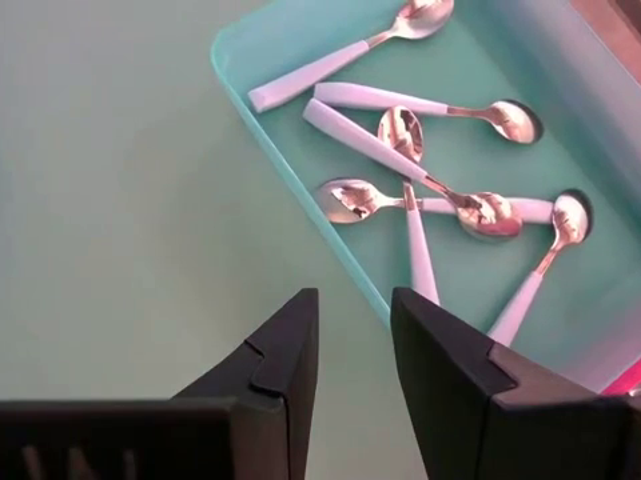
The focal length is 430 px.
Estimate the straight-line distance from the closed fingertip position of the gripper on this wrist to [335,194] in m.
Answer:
0.164

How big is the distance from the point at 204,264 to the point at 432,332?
20.7cm

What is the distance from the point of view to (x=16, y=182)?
272 mm

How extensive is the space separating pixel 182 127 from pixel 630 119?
0.891 feet

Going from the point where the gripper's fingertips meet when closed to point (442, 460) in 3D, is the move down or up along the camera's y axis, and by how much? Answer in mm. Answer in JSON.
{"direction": "down", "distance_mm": 20}

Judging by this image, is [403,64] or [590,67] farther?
[403,64]

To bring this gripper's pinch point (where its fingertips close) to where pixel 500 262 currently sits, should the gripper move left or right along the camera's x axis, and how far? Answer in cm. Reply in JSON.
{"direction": "right", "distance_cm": 10.2}

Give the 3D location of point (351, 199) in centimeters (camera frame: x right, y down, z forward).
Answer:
(1.9, -2.5, 26.5)

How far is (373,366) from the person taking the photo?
26.1 cm

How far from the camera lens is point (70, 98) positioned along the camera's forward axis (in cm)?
28.4

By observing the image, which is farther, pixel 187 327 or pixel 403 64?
pixel 403 64

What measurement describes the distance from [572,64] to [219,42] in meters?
0.210

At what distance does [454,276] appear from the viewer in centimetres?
27.3

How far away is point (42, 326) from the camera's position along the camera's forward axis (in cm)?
25.6

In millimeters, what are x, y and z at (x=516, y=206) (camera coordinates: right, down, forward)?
(123, -21, 272)

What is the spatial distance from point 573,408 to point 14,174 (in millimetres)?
320

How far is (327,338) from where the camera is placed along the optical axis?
0.262 meters

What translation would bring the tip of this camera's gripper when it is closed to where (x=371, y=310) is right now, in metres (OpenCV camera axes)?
(0.020, 0.024, 0.158)

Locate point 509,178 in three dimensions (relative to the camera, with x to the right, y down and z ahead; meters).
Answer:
(0.124, -0.041, 0.286)

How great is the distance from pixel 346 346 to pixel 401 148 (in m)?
0.127

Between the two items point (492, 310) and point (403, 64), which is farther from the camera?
point (403, 64)

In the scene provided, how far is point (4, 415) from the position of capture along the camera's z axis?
34 millimetres

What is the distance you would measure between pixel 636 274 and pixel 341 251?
190mm

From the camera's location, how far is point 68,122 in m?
0.281

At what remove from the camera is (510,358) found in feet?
0.231
